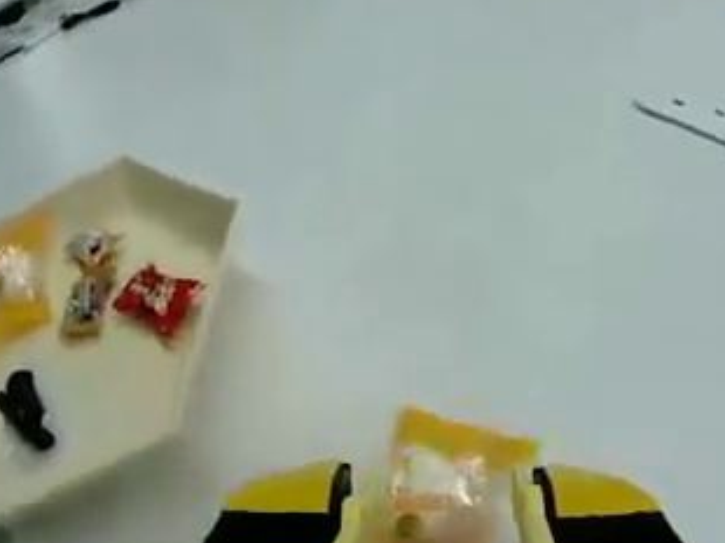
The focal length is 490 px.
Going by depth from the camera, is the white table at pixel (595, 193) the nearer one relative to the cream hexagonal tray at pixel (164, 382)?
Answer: No.
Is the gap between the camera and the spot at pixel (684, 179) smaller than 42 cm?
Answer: Yes.
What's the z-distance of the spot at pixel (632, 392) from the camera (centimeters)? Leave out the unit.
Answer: 16.5
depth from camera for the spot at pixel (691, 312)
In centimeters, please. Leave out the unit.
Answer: 18.3
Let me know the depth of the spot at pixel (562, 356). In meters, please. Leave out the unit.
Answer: 0.183
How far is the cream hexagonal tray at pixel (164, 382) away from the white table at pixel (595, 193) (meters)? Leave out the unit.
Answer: 0.236
